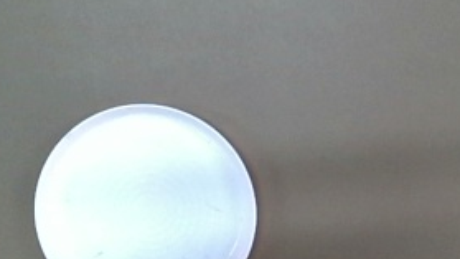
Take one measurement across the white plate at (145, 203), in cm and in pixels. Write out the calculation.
True size: about 18.7 cm
Edges: (35, 211), (256, 211)
Apparent size = 256 - 35 = 221 px
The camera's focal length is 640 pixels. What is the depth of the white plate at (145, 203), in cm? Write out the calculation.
Distance = focal length * true size / apparent size = 640 * 18.7 / 221 = 54.2 cm
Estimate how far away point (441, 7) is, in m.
0.530
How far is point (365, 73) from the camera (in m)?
0.537
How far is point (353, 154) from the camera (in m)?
0.547
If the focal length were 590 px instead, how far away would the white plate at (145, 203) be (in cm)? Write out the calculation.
Distance = focal length * true size / apparent size = 590 * 18.7 / 221 = 49.9 cm
